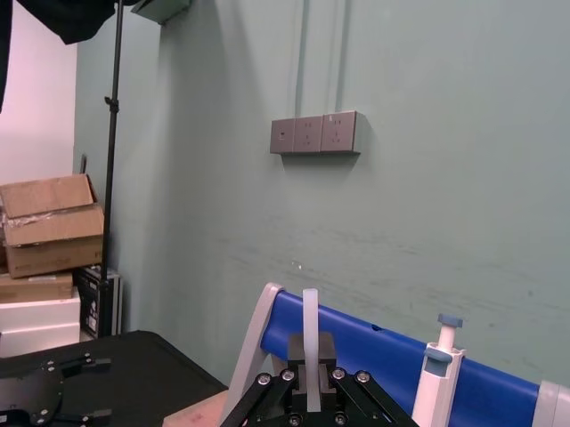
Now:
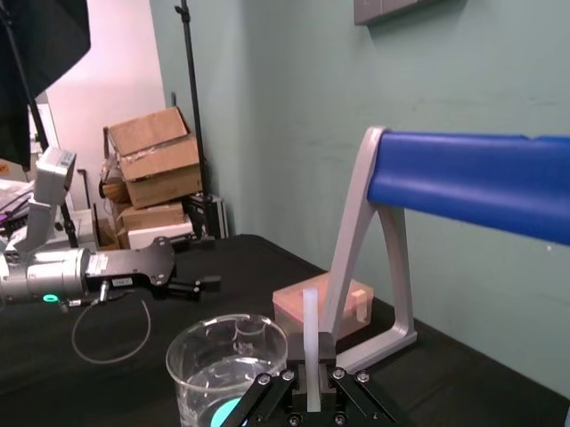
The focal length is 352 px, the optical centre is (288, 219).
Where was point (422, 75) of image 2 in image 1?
[321, 206]
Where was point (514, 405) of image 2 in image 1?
out of view
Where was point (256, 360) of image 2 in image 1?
out of view
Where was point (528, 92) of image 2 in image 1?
[397, 240]
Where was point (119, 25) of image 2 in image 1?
[37, 80]
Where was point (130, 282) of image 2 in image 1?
[4, 419]
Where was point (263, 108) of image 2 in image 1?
[178, 197]
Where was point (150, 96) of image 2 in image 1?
[58, 154]
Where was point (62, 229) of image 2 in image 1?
out of view
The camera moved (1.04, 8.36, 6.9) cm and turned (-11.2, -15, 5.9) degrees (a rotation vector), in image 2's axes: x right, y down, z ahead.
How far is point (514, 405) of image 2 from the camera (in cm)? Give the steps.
In image 1: out of view, so can't triangulate
Depth ≈ 35.0 cm
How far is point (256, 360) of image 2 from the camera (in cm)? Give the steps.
In image 1: out of view, so can't triangulate
Depth ≈ 31.1 cm
